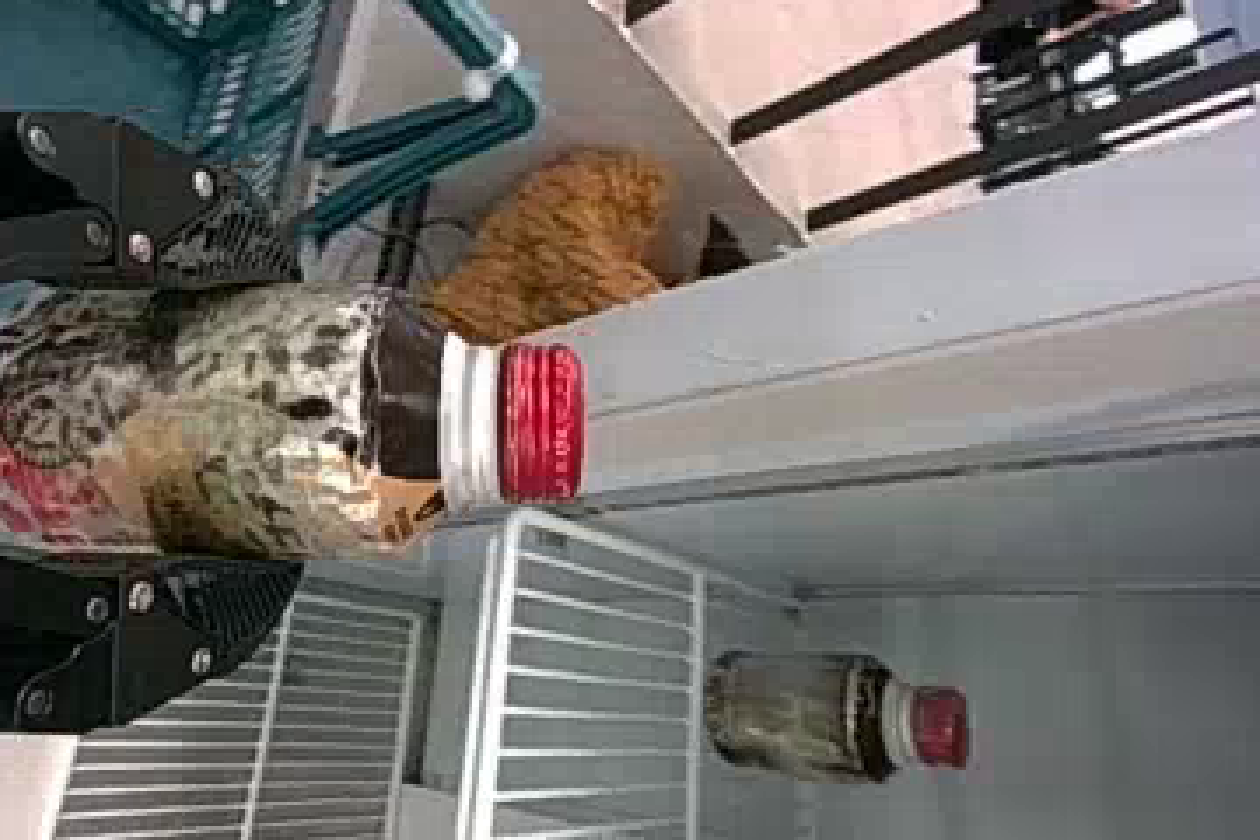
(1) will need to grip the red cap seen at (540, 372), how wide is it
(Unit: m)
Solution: 0.017 m
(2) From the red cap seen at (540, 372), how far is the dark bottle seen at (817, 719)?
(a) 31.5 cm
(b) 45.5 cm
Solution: (a) 31.5 cm
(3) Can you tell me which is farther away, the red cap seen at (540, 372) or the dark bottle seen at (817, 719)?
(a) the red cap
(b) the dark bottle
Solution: (b) the dark bottle
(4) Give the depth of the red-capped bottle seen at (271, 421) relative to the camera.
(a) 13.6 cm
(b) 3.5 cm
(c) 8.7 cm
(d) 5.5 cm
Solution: (a) 13.6 cm
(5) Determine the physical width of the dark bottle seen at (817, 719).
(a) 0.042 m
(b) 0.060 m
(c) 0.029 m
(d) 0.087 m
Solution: (b) 0.060 m
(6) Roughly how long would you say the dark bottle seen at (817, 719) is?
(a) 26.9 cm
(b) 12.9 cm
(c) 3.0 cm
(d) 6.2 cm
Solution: (b) 12.9 cm
